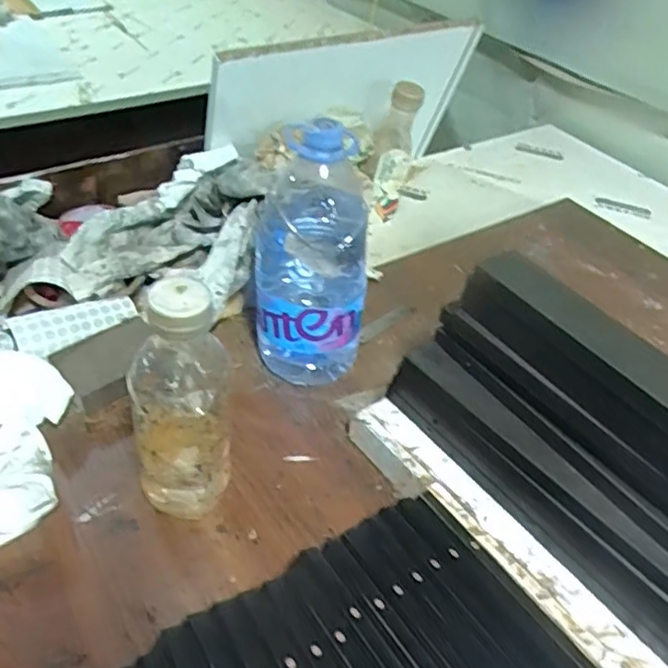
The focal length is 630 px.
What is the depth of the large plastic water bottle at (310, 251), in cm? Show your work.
Opposite edges: (315, 119), (308, 386)
Physical size ≈ 24.6 cm
Size in the image = sqrt((315 - 308)^2 + (386 - 119)^2) = 267 px
Distance = focal length * physical size / size in the image = 630 * 24.6 / 267 = 58.0 cm
